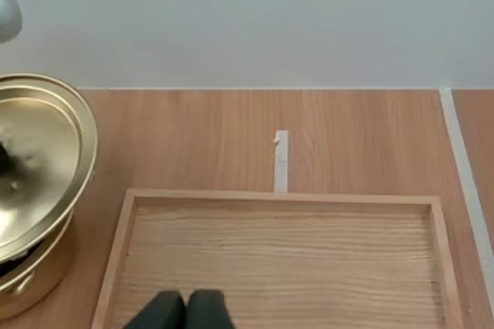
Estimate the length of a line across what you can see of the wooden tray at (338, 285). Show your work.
Real size ≈ 25.8 cm
Edge pixels: (102, 286), (458, 303)
Apparent size = √((458 − 102)² + (303 − 286)²) = 356 px
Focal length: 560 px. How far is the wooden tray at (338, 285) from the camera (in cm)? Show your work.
Distance = focal length × real size / apparent size = 560 × 25.8 / 356 = 40.6 cm
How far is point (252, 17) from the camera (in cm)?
51.5
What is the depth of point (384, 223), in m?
0.46
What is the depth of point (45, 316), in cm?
43.0
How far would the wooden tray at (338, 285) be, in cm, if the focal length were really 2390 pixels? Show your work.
Distance = focal length × real size / apparent size = 2390 × 25.8 / 356 = 173.2 cm
